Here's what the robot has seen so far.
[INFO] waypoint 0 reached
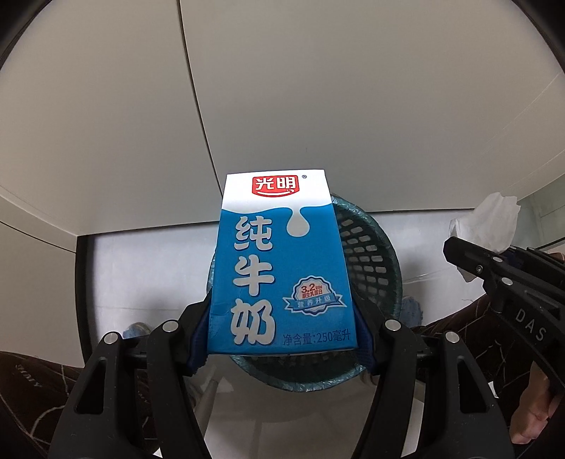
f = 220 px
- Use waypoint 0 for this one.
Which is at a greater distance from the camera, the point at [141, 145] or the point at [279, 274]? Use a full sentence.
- When the point at [141, 145] and the point at [279, 274] are compared by camera distance, the farther is the point at [141, 145].
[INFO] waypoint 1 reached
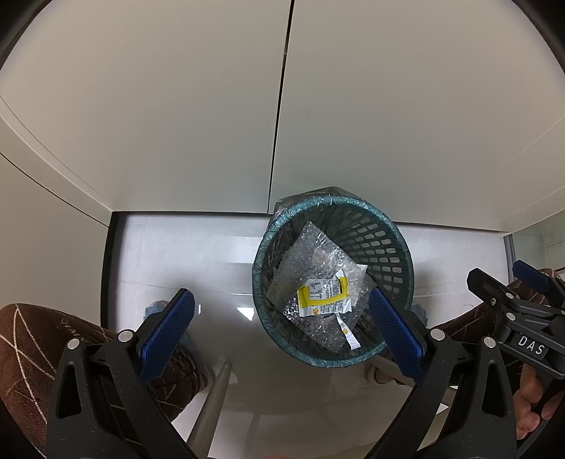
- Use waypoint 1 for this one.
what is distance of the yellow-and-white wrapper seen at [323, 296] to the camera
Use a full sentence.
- Looking through the camera, the yellow-and-white wrapper seen at [323, 296] is about 39.2 centimetres away.
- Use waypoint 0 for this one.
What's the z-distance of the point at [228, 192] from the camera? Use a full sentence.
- The z-distance from the camera to the point at [228, 192] is 12.8 centimetres.
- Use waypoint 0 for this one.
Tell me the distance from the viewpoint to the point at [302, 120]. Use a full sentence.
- The range from the camera to the point at [302, 120] is 18.8 centimetres.
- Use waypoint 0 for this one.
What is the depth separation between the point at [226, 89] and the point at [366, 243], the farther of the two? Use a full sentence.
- The camera's distance to the point at [366, 243] is greater than its distance to the point at [226, 89] by 19.4 centimetres.
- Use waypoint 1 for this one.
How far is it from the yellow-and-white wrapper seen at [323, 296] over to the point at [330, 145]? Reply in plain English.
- Straight-line distance, the yellow-and-white wrapper seen at [323, 296] to the point at [330, 145]: 26.9 centimetres.
